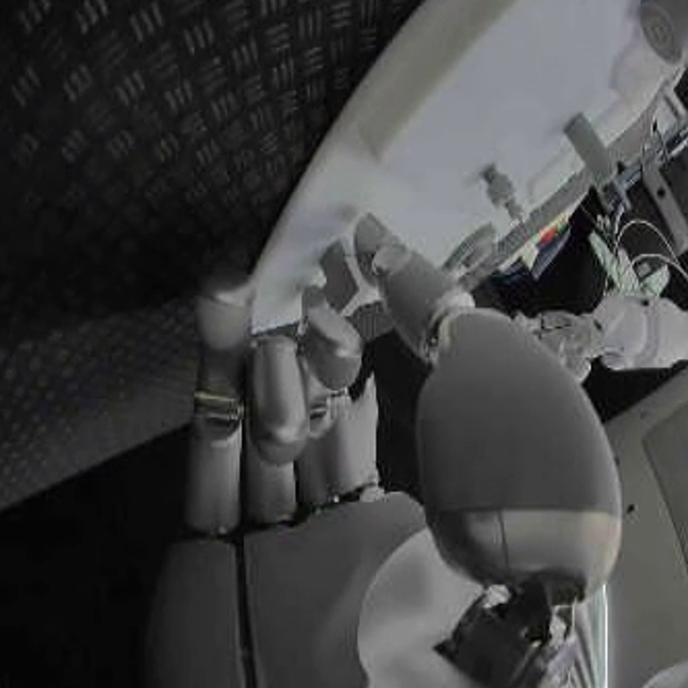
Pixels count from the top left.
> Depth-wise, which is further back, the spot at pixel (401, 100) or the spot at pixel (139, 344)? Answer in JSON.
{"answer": "spot at pixel (139, 344)"}
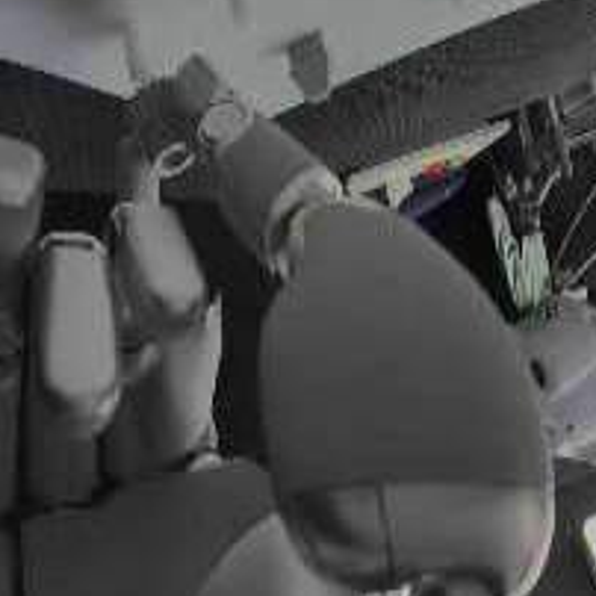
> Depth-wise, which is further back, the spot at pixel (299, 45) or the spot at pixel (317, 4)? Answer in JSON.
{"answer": "spot at pixel (299, 45)"}
